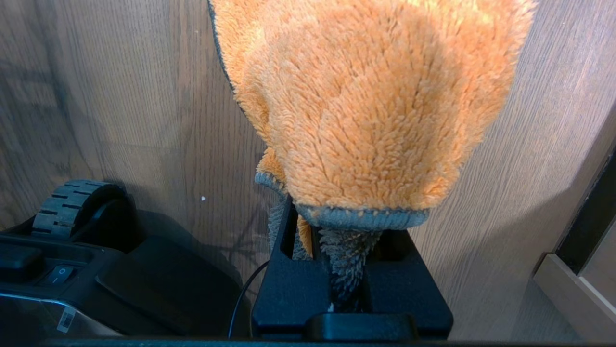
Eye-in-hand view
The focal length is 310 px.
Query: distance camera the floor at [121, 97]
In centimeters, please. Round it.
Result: 43 cm
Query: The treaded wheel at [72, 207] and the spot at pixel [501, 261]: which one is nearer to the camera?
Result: the treaded wheel at [72, 207]
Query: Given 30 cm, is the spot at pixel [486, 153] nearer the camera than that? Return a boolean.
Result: false
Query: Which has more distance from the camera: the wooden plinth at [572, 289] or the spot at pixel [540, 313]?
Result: the spot at pixel [540, 313]
